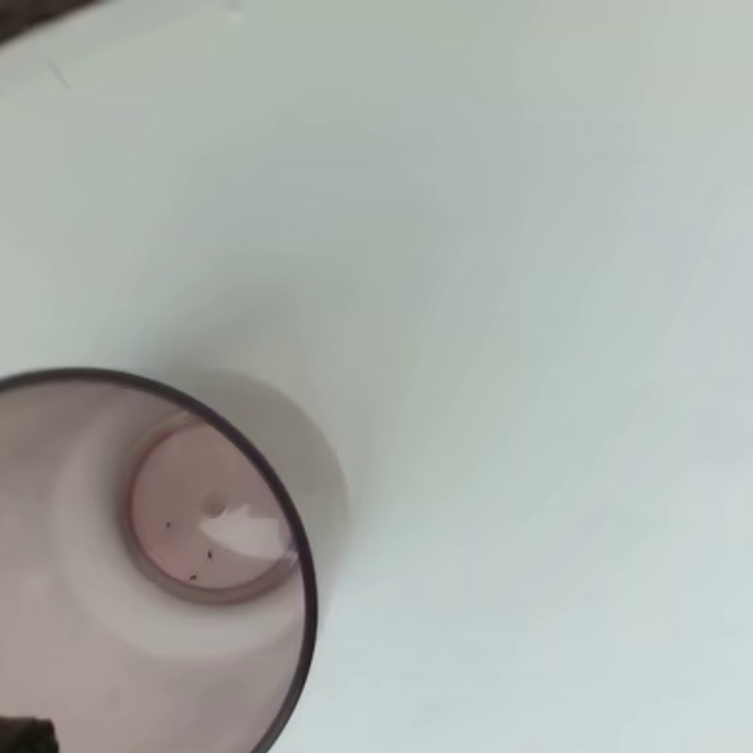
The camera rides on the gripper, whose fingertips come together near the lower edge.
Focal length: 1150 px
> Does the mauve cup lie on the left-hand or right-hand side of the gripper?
left
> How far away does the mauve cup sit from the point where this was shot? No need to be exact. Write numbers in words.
nine inches
